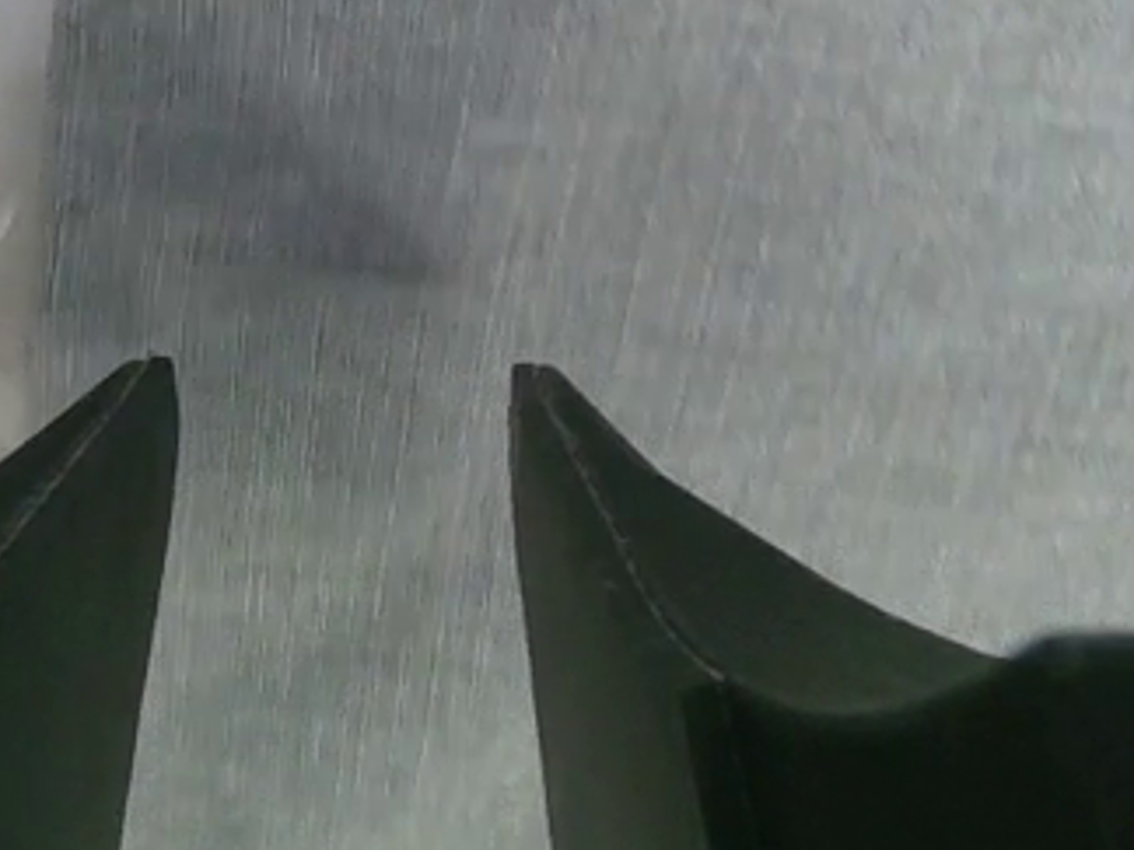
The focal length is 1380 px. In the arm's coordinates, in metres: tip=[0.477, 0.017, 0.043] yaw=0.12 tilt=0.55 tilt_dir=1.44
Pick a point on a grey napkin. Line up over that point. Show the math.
Grey napkin: at (1037, 264)
Going straight down, the gripper lands at: (323, 334)
Offset right in the image ≈ 0.092 m
Offset up in the image ≈ 0.004 m
Image right, in the arm's axes = (cos(yaw), sin(yaw)) = (cos(0.12), sin(0.12)) = (0.993, 0.120)
Image up, in the arm's axes = (-sin(yaw), cos(yaw)) = (-0.120, 0.993)
Move = offset right * image right + offset up * image up = 0.092 * (0.993, 0.120) + 0.004 * (-0.120, 0.993) = (0.091, 0.015) m
Target = tip + move = (0.477, 0.017) + (0.091, 0.015) = (0.568, 0.032) m
Length of the move = sqrt(0.091^2 + 0.015^2) = 0.092 m
Lined up to begin with (within 0.02 m)? 0.092 >= 0.02, so no
